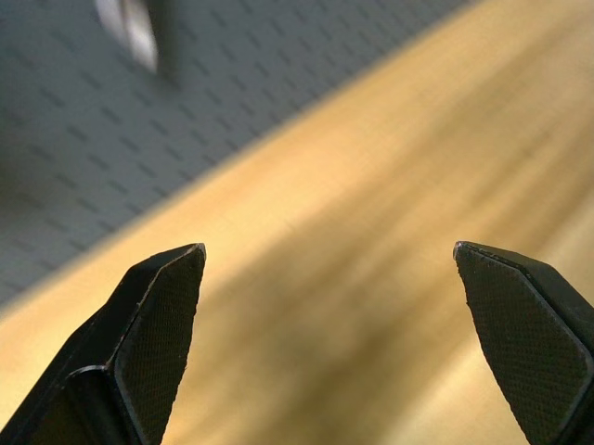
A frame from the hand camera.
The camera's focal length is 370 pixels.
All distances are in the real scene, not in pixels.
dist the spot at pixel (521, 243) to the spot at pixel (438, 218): 4.9 cm
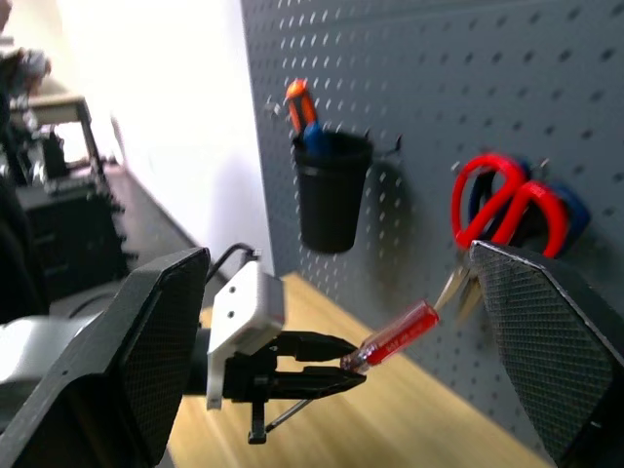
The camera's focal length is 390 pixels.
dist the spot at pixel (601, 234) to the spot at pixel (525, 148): 8.1 cm
